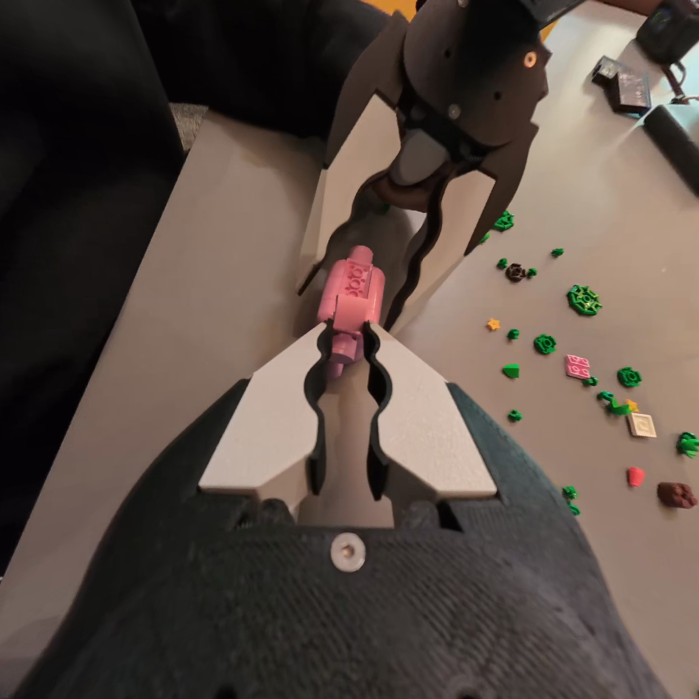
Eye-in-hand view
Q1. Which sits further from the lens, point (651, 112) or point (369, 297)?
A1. Point (651, 112)

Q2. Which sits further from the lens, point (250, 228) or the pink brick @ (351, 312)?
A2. Point (250, 228)

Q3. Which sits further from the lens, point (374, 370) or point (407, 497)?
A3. Point (374, 370)

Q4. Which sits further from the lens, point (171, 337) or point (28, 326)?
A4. Point (171, 337)

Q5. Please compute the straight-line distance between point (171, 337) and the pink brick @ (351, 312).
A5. 125 millimeters

